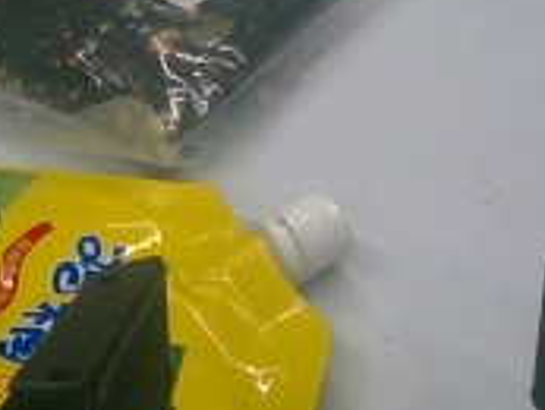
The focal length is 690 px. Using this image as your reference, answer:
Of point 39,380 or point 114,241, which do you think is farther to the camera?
point 114,241

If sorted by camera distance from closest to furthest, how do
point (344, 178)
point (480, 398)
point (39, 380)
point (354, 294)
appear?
1. point (39, 380)
2. point (480, 398)
3. point (354, 294)
4. point (344, 178)

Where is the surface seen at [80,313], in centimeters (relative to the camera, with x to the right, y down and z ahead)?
(-2.4, 1.3, 8.4)

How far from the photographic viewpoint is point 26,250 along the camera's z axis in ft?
0.627

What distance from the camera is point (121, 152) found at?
0.222 metres

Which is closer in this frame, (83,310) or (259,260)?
(83,310)

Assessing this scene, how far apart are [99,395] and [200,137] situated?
7.12 inches

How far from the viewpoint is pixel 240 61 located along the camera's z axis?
0.800 ft

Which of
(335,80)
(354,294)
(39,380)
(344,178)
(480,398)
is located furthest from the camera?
(335,80)

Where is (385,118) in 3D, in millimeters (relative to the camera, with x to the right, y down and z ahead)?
(41, -30, 245)

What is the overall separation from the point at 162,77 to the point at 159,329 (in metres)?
0.155

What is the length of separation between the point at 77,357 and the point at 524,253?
6.04 inches

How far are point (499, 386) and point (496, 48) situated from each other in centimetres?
15.4

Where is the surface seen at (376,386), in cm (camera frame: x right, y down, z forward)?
(2.6, 4.6, 16.9)

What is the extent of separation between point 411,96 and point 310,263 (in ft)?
0.334

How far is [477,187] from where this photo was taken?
21.6 centimetres

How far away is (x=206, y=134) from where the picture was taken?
24.9 cm

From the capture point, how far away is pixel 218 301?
0.171 m

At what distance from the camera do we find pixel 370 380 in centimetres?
17.0

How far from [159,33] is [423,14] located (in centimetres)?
11.7

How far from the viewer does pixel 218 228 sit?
7.59 inches

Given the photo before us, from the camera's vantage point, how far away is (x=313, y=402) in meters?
0.153
